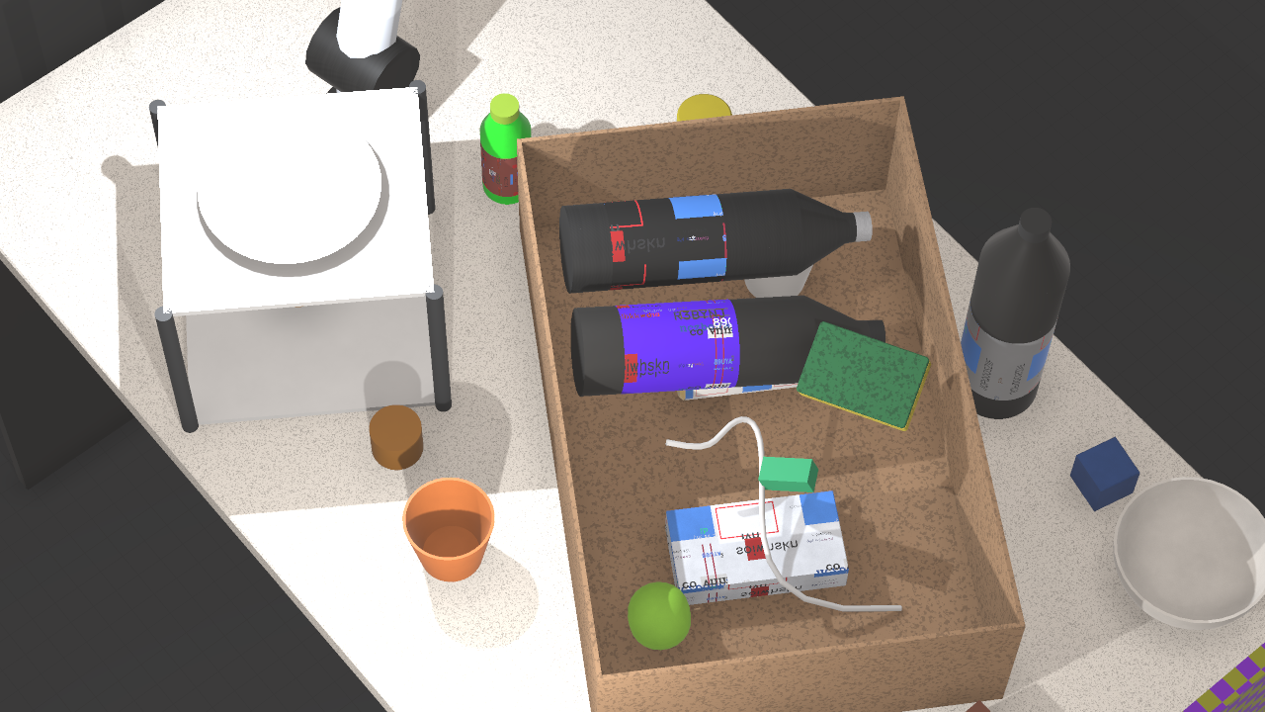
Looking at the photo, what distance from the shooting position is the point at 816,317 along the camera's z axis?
292.9 cm

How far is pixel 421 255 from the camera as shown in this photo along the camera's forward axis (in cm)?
285.8

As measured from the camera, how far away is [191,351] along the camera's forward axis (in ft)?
10.01

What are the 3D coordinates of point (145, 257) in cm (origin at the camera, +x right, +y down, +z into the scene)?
(-51.4, -10.4, 311.5)

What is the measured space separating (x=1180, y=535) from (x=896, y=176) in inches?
18.77

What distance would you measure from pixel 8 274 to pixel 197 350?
500 mm

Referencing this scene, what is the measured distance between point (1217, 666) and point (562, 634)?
64.4cm

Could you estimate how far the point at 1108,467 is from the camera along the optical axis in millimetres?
2957

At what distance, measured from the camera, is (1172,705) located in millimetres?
2880

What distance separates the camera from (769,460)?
290.1 centimetres

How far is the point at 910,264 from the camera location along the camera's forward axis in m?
3.08

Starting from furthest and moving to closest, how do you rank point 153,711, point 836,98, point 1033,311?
point 836,98
point 153,711
point 1033,311

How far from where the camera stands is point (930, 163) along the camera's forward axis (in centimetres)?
412.1

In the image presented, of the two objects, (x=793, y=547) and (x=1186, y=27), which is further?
(x=1186, y=27)

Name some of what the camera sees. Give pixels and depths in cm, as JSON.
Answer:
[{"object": "bowl", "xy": [1191, 553], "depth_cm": 295.8}]

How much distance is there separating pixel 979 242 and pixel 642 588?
133.2 centimetres

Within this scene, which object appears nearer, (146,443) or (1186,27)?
(146,443)

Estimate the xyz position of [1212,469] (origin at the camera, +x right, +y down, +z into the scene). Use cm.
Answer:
(76.4, 14.9, 388.9)
